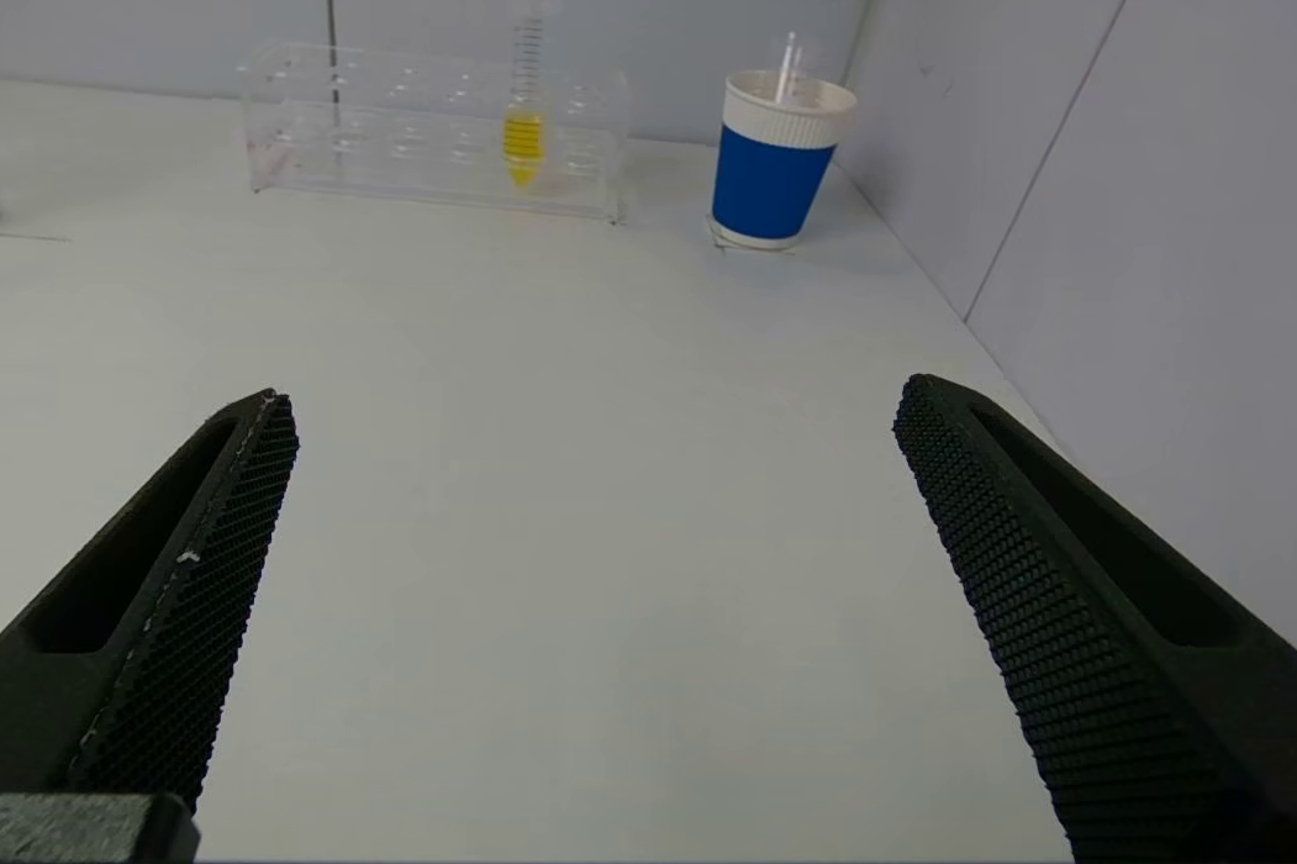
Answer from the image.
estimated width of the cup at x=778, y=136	63 mm
